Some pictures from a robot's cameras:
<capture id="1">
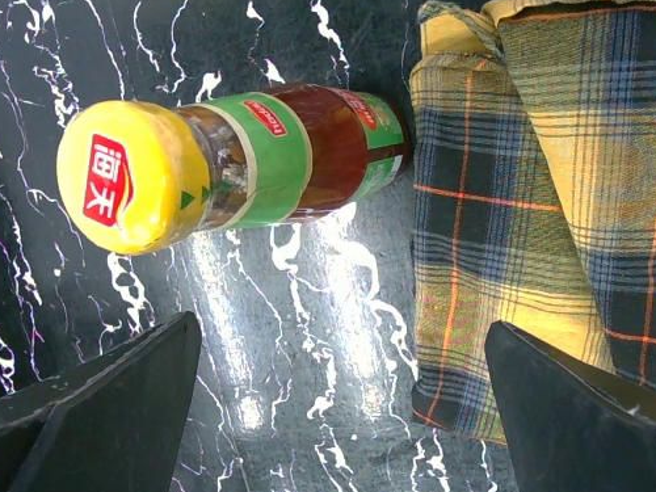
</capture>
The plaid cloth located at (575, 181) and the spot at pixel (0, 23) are thirty-seven centimetres apart.
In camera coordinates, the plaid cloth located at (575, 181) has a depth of twenty-one centimetres.
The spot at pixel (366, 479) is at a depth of thirty-three centimetres.
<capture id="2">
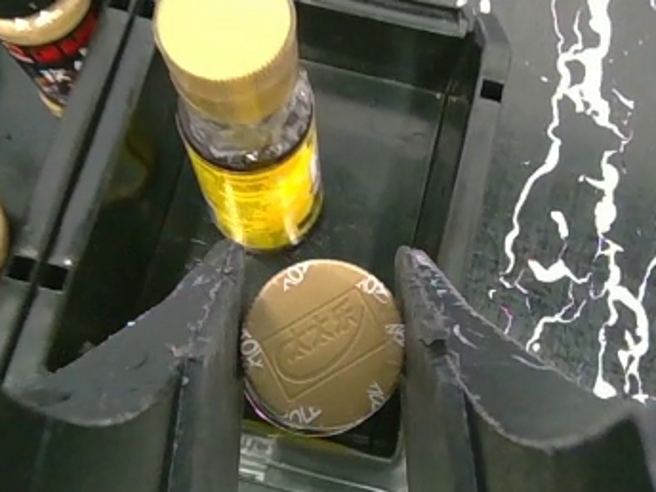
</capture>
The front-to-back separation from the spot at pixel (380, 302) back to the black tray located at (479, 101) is ten centimetres.
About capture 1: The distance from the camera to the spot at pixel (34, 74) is thirty-five centimetres.
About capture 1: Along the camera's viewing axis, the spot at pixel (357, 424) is thirty-two centimetres out.
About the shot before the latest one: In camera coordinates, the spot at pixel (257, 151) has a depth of fourteen centimetres.
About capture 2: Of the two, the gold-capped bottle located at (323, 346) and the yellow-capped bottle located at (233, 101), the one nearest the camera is the gold-capped bottle.
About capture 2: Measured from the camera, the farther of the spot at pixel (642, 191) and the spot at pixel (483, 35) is the spot at pixel (642, 191).
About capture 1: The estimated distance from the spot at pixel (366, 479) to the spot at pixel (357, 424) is four centimetres.
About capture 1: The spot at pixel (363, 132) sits twenty centimetres from the camera.
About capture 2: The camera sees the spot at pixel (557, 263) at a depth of thirty centimetres.
